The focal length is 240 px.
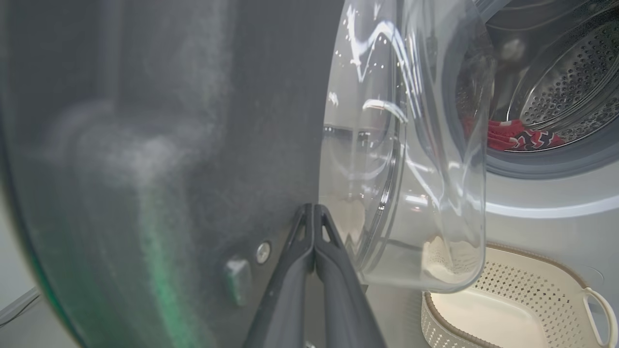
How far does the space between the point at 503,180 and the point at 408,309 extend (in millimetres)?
333

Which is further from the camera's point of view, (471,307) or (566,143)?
(471,307)

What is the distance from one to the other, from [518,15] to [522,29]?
0.031 m

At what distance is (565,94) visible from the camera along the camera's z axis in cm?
51.5

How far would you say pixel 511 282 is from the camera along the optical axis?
1.592 ft

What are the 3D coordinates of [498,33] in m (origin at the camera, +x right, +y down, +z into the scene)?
(0.441, -0.358, 0.516)

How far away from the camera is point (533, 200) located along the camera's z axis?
41.0 centimetres

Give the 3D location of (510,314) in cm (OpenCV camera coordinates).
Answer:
(43.4, 27.8, 48.1)

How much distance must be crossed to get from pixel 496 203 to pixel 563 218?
104 millimetres

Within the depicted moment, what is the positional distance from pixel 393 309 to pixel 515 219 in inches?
12.18

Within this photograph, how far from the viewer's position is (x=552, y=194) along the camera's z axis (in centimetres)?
39.1

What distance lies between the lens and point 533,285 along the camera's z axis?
0.461 meters

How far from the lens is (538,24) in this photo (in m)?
0.477

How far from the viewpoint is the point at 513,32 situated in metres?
0.503

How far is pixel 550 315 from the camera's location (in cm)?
43.5

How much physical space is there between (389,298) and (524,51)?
2.172 feet

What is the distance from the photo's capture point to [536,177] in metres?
0.387

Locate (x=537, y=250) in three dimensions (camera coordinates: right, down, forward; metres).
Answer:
(0.449, 0.126, 0.440)

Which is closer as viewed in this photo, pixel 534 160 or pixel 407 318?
pixel 534 160

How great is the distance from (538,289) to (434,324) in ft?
0.883

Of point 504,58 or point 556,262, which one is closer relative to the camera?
point 556,262
